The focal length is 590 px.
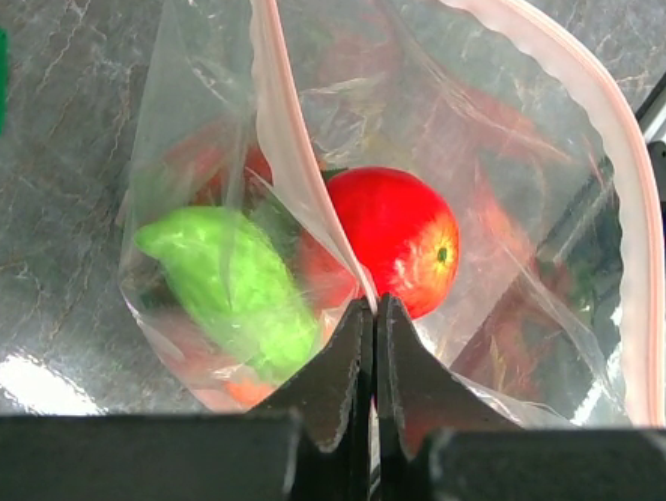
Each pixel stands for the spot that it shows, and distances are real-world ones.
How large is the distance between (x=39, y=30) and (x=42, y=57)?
0.055ft

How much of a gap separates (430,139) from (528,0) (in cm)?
16.3

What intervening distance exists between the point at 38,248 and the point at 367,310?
0.311 metres

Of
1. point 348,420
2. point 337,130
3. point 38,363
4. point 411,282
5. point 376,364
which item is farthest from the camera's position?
point 337,130

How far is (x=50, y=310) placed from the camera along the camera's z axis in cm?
38.5

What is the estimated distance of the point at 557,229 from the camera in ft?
1.651

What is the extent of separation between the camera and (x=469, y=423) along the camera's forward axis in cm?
7.6

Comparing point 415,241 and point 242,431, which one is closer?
point 242,431

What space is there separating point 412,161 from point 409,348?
367 millimetres

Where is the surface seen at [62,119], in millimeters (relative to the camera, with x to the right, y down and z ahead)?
(-170, -83, 384)

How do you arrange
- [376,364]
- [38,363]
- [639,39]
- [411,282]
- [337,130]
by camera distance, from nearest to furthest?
[376,364]
[411,282]
[38,363]
[337,130]
[639,39]

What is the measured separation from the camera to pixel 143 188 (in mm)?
398

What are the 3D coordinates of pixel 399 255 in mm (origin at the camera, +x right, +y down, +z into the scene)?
(30, 2, 268)

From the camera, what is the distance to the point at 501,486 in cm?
3.1

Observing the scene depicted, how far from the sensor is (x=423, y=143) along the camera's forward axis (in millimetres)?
465

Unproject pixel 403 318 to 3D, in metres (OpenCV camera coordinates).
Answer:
(0.016, 0.015, 0.130)

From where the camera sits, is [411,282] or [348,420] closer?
[348,420]

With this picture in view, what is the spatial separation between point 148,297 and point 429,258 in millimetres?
207

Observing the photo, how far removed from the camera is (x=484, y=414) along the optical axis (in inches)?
3.14

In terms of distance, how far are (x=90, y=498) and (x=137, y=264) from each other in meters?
0.380

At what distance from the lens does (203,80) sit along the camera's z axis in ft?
1.321

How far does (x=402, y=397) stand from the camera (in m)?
0.087

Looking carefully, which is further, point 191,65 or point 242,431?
point 191,65
